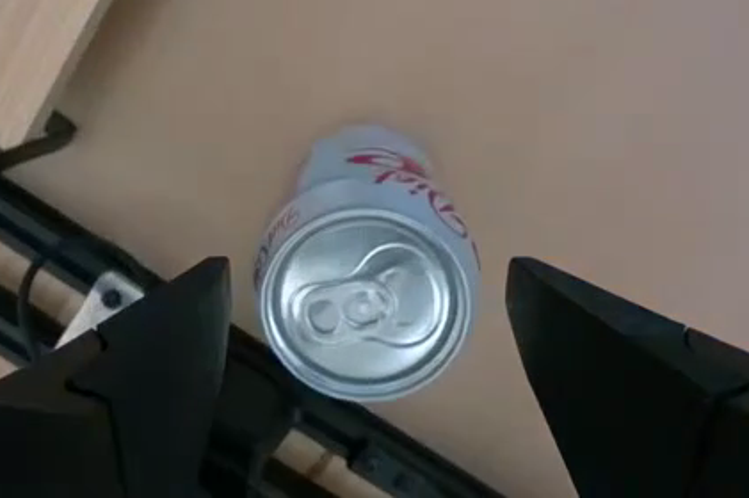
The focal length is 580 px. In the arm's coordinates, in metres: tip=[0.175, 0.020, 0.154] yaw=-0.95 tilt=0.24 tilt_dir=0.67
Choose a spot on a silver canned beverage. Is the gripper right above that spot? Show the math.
Silver canned beverage: at (369, 269)
Spot straight below the gripper: (368, 282)
Gap right in the picture ≈ 0.000 m
Gap up in the picture ≈ 0.003 m
Picture right, in the arm's axes = (cos(yaw), sin(yaw)) = (cos(-0.95), sin(-0.95)) = (0.582, -0.813)
Picture up, in the arm's axes = (-sin(yaw), cos(yaw)) = (0.813, 0.582)
Move = gap right × picture right + gap up × picture up = 0.000 × (0.582, -0.813) + 0.003 × (0.813, 0.582) = (0.002, 0.002) m
New position = tip + move = (0.175, 0.020) + (0.002, 0.002) = (0.177, 0.022) m
Distance to move = √(0.002² + 0.002²) = 0.003 m
Lined up (within 0.02 m)? 0.003 < 0.02, so yes
